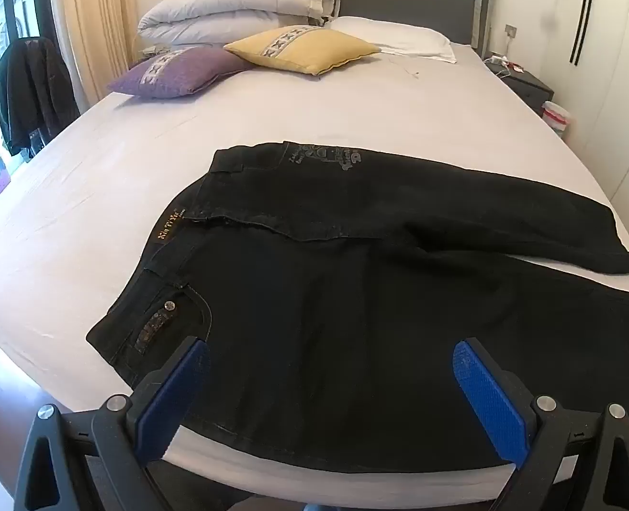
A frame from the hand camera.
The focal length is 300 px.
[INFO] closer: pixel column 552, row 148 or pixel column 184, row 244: pixel column 184, row 244
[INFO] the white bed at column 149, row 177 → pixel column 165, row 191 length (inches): 2.9
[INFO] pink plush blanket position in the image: no pink plush blanket visible
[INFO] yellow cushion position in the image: column 302, row 48
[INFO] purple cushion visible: YES
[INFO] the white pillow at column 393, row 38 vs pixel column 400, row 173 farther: white pillow at column 393, row 38
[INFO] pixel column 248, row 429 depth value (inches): 8.4
